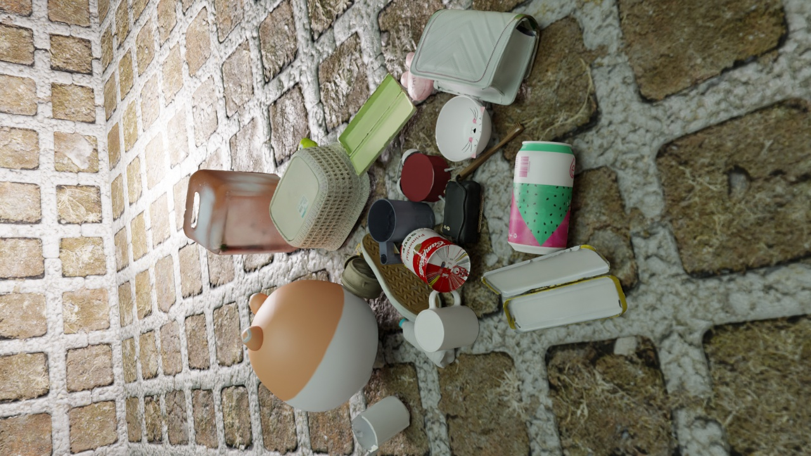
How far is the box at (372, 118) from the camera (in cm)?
120.3
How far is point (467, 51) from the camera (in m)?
0.942
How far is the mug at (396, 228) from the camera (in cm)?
111.4
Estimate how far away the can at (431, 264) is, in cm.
104.0
